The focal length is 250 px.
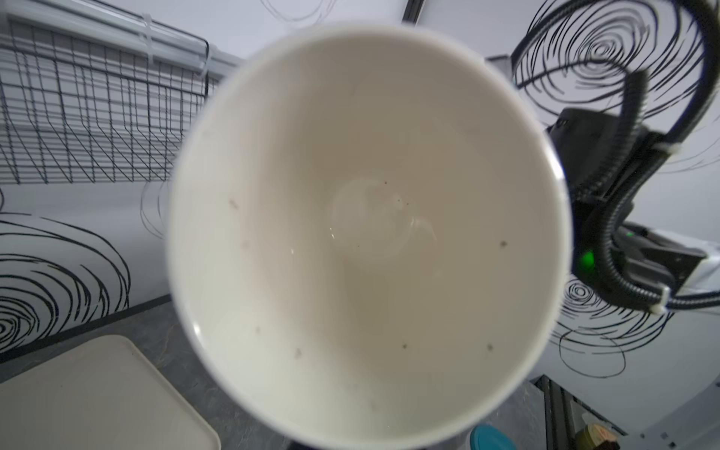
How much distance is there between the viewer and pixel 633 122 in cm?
14.4

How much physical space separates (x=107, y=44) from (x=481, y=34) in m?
0.721

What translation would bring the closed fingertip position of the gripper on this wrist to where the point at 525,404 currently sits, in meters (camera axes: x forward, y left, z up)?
(0.474, -0.381, -0.321)

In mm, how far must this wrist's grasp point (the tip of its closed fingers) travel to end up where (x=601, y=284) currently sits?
238

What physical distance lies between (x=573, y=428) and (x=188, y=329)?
2.672ft

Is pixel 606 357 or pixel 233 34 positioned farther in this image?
pixel 606 357

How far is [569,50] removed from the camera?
53.4cm

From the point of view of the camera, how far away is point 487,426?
40.1 cm

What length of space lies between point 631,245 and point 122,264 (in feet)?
2.245

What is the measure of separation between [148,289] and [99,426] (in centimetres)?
23.3

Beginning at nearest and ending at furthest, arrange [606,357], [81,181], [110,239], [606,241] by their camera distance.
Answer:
1. [606,241]
2. [81,181]
3. [110,239]
4. [606,357]

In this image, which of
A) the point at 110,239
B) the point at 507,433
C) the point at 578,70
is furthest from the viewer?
the point at 578,70

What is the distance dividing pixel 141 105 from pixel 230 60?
0.458ft

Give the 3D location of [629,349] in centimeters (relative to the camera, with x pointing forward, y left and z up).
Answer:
(56.2, -61.1, -25.2)

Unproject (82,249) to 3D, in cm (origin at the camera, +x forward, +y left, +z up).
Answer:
(39.2, 43.0, -2.9)

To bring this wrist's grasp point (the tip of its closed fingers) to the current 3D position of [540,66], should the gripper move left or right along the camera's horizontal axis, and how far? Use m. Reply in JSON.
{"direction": "right", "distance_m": 0.413}

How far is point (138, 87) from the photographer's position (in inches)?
13.29

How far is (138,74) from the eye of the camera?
0.327 m

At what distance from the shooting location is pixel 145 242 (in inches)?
18.00

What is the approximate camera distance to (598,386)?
60.7 centimetres

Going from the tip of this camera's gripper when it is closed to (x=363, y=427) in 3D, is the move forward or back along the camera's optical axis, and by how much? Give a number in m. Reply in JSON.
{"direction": "back", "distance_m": 0.032}

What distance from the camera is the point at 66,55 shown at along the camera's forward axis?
27.3 cm

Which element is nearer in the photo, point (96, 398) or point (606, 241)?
point (606, 241)

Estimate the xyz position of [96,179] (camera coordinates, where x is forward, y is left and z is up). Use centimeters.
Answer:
(36.8, 38.3, 6.8)

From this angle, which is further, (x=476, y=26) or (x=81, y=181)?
(x=476, y=26)

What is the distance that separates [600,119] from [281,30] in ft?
1.611

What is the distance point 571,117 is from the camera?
19.3 centimetres
